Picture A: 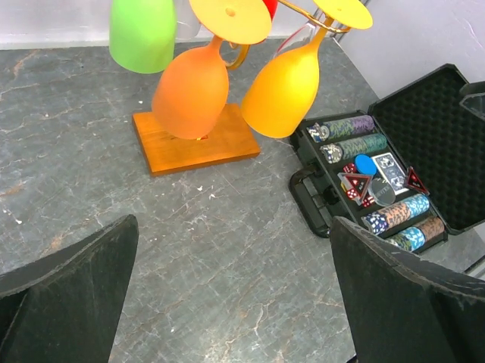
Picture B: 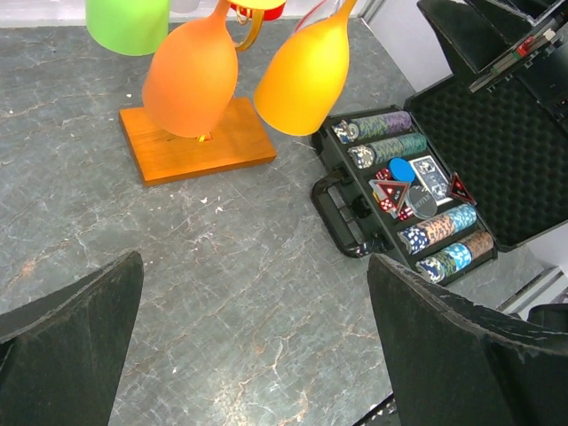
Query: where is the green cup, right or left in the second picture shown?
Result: Left
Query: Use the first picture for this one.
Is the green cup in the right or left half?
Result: Left
